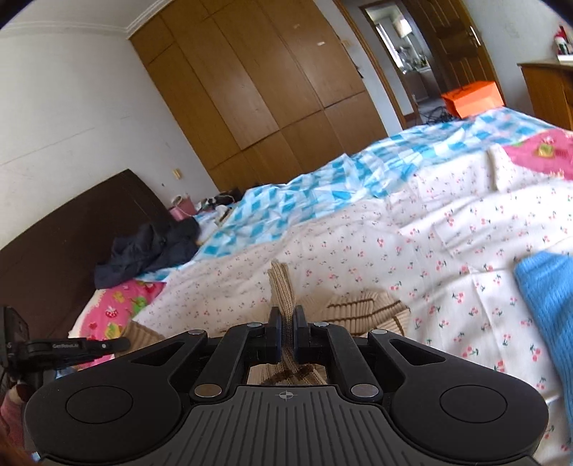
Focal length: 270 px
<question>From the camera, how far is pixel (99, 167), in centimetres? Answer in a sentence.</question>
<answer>The camera is separated from pixel (99, 167) by 131.9 cm.</answer>
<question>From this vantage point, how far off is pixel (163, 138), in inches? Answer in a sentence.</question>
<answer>The camera is separated from pixel (163, 138) by 79.4 in.</answer>
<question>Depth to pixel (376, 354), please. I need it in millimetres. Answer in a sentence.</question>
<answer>The depth of pixel (376, 354) is 78 mm.</answer>
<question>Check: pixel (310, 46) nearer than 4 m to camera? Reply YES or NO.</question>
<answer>YES.</answer>
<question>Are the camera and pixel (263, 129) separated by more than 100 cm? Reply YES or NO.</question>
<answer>YES.</answer>
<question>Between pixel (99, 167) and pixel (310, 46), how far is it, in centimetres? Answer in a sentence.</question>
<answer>distance from pixel (310, 46) to pixel (99, 167) is roughly 186.5 cm</answer>
